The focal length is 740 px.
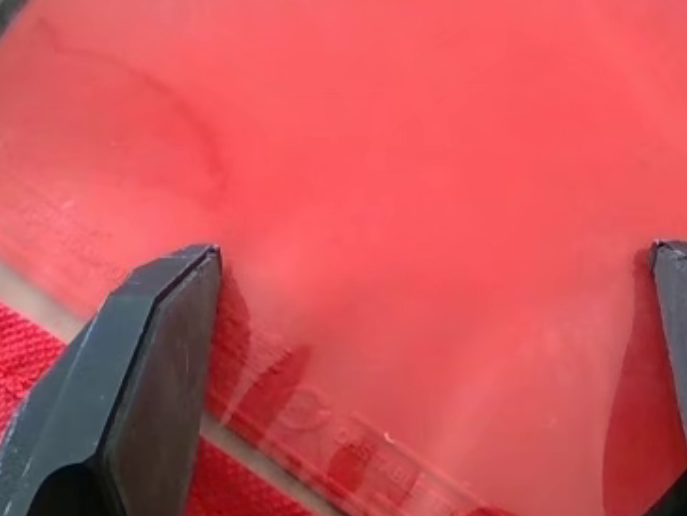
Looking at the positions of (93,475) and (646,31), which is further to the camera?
(646,31)

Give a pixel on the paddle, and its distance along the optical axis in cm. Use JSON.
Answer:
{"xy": [405, 136], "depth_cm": 13.5}

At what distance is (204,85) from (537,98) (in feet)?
0.206

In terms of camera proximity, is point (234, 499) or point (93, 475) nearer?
point (93, 475)

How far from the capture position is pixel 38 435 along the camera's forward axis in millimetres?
76

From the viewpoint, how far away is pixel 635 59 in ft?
0.460

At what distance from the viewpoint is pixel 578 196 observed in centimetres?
13.1

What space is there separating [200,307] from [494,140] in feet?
0.201

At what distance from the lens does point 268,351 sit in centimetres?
12.5

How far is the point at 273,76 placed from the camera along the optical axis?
0.141m

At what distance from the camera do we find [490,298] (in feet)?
0.418

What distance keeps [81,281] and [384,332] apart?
53mm

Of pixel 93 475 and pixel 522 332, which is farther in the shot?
pixel 522 332

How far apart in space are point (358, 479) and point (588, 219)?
60mm

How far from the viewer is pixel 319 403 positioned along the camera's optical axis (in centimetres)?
12.2

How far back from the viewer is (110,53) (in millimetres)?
143

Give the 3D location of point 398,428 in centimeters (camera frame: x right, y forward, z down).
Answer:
(0.9, 12.2, 2.8)

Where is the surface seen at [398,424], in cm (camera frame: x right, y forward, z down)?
(0.9, 12.2, 2.7)
